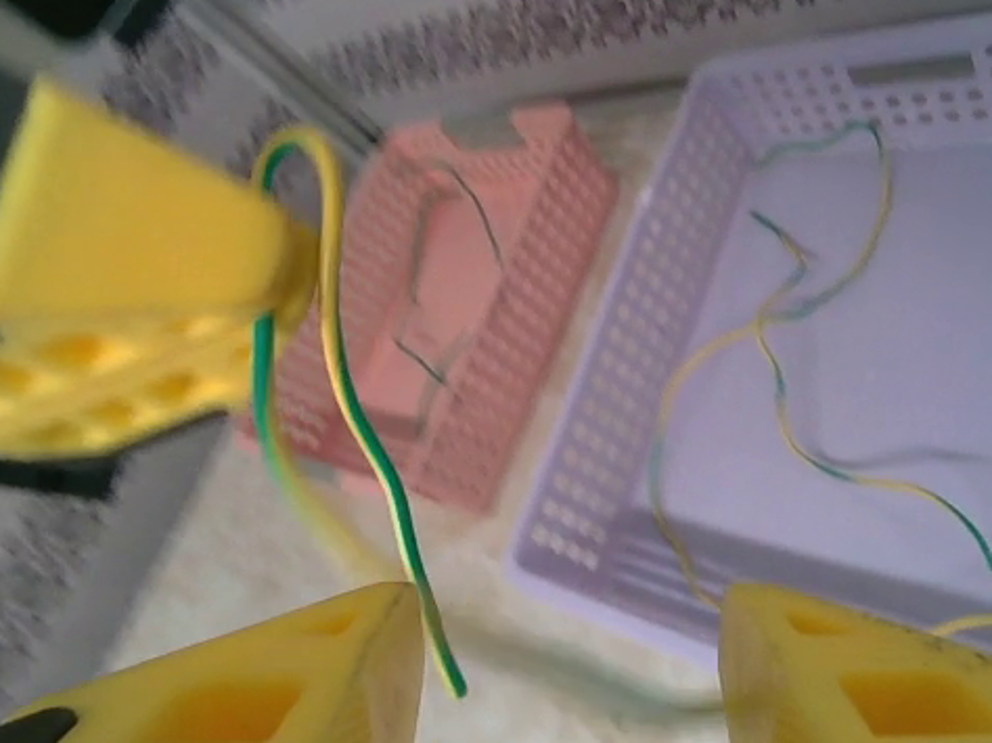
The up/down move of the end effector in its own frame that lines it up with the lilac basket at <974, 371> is 13 cm down.
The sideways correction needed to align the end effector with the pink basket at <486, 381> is 5 cm to the left.
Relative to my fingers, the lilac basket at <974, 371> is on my right.
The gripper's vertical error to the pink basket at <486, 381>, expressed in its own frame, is 20 cm down.
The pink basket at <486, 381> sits 53 cm from the camera.
